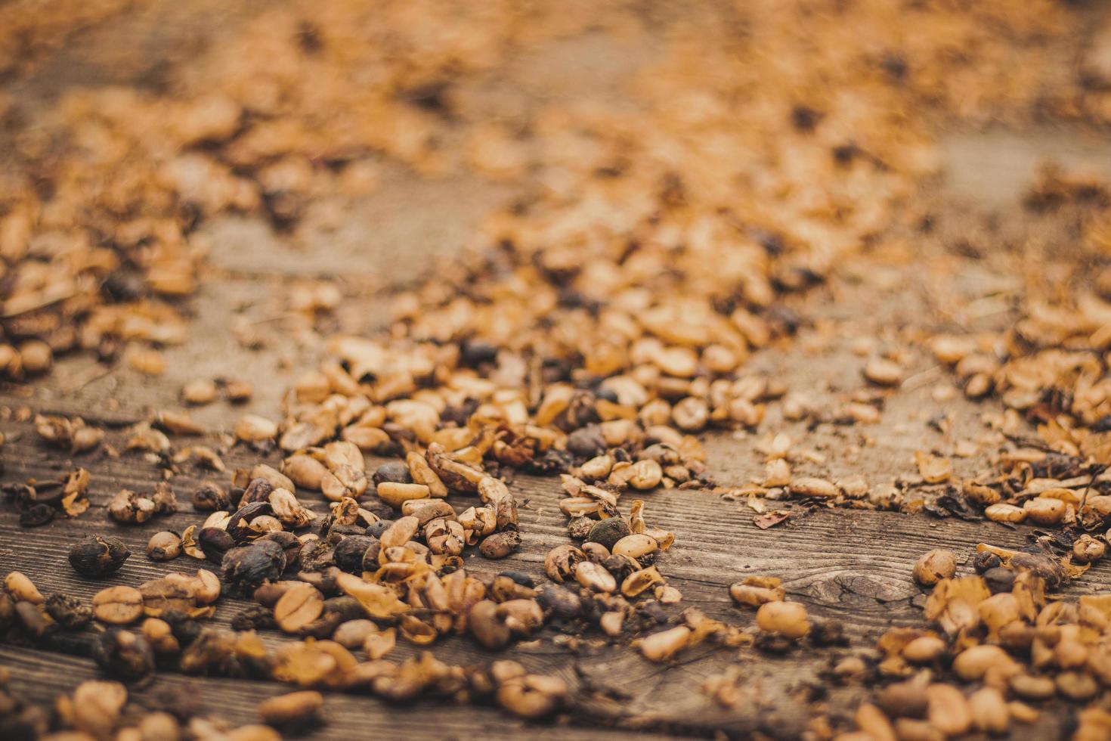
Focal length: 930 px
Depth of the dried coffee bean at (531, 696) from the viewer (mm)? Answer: 147 mm from the camera.
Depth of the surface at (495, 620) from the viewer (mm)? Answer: 158 mm from the camera.
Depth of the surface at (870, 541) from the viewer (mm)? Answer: 182 mm from the camera.
